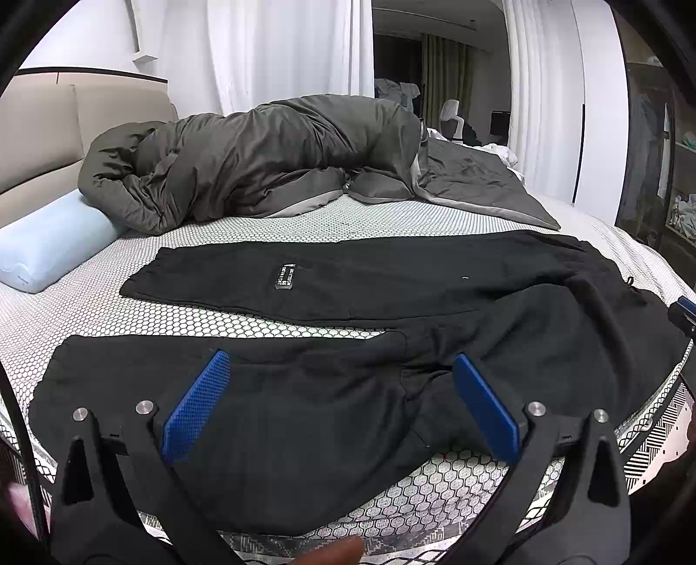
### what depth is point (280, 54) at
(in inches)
60.0 inches.

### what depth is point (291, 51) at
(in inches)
59.4 inches.

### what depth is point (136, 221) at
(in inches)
21.7 inches.

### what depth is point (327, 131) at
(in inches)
30.6 inches.

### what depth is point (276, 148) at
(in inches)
26.5 inches.

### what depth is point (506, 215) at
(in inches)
25.9 inches.

